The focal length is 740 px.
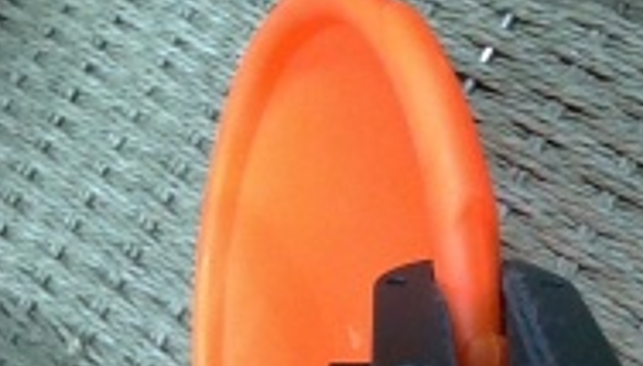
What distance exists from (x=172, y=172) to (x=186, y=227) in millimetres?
20

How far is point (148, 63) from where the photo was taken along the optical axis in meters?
0.265

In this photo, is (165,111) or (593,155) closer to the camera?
(593,155)

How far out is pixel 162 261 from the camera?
0.792ft

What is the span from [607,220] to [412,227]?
2.36 inches

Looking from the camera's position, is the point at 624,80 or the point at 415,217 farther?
the point at 624,80

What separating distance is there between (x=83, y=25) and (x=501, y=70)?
15.4cm

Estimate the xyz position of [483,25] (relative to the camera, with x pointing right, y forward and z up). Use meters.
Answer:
(0.047, 0.217, 0.045)

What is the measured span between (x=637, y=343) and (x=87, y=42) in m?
0.210

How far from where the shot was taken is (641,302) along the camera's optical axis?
0.586 feet

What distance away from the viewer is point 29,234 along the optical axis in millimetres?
267

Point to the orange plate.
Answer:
(330, 251)

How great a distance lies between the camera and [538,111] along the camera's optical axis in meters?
0.203

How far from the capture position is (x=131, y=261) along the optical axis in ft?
0.808

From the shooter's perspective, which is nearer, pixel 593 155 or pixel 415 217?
pixel 415 217

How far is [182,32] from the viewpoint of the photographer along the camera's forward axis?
0.860 ft

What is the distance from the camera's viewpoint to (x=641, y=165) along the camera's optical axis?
0.618ft

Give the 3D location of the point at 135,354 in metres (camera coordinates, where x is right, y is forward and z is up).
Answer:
(-0.059, 0.236, -0.054)
